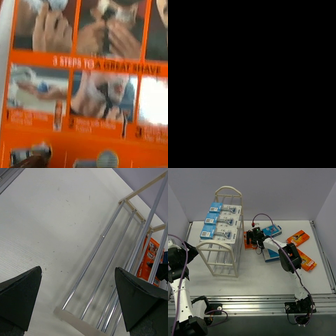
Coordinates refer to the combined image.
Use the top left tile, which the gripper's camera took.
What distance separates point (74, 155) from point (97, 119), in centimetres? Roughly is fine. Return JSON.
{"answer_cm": 2}
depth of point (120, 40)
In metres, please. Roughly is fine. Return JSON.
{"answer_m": 0.15}
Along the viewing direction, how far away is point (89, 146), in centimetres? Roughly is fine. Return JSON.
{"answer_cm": 15}
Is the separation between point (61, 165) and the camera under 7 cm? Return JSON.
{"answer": false}
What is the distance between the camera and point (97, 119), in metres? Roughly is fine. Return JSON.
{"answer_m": 0.15}
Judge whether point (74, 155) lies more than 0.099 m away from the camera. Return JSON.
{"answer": true}
